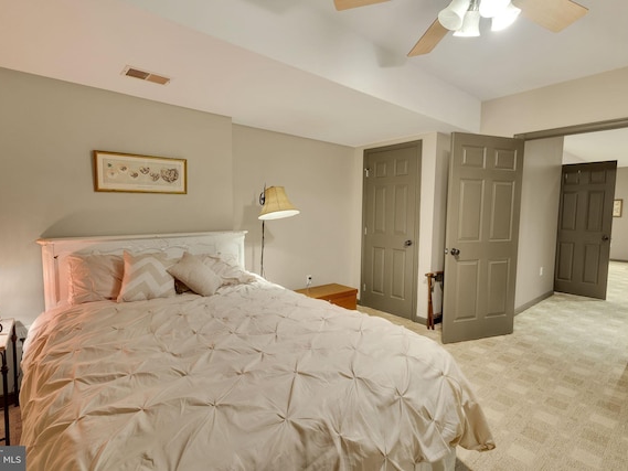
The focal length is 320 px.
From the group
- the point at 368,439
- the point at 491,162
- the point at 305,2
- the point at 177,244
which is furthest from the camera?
the point at 491,162

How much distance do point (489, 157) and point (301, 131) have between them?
2022mm

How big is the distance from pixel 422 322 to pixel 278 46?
131 inches

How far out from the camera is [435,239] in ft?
12.4

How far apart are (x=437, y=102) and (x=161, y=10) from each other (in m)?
2.51

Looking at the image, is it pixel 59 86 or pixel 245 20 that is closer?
pixel 245 20

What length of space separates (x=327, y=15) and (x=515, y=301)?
4.11 meters

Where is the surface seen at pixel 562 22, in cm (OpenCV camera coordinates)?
(136, -117, 181)

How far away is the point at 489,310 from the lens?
11.6 feet

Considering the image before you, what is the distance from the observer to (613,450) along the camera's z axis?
1878mm

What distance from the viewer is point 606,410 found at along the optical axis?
225 centimetres

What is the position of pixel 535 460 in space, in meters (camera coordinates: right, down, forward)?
(1.20, 1.23, 1.78)

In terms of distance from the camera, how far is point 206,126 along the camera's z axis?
3012 millimetres

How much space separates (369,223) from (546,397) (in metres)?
2.62

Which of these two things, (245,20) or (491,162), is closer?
(245,20)

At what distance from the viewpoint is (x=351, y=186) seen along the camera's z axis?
4.57 m

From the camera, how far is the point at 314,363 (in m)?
1.28

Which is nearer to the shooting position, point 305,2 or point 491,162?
point 305,2

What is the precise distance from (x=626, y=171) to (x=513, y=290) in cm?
777

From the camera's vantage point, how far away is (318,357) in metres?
1.33

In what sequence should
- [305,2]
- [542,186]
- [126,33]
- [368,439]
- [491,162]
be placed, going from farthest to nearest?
[542,186] → [491,162] → [305,2] → [126,33] → [368,439]

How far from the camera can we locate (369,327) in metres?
1.70

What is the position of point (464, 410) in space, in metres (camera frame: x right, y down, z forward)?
(0.67, 0.78, 1.45)
